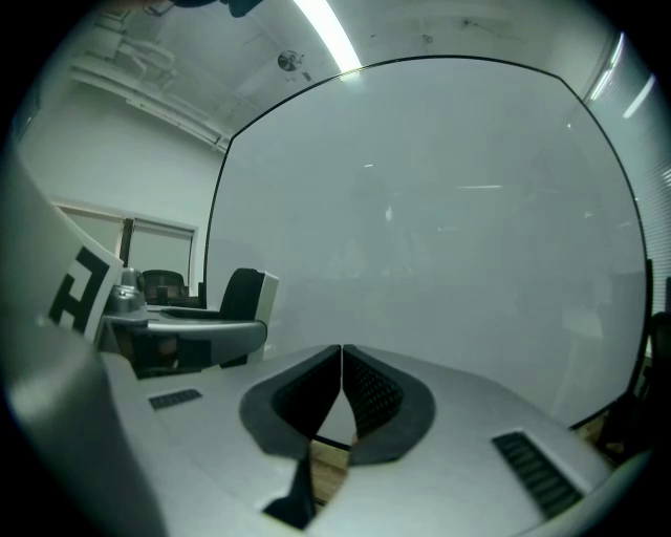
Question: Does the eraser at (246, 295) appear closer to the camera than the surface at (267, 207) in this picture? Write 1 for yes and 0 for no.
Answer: 1

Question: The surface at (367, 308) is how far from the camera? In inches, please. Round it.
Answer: 8 in

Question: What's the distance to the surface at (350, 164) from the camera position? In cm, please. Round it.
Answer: 23 cm

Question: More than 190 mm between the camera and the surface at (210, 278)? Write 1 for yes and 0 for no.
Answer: 1

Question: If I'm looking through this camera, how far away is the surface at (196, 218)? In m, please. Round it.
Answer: 1.48 m

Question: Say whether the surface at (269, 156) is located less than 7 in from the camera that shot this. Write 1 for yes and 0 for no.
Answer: 0

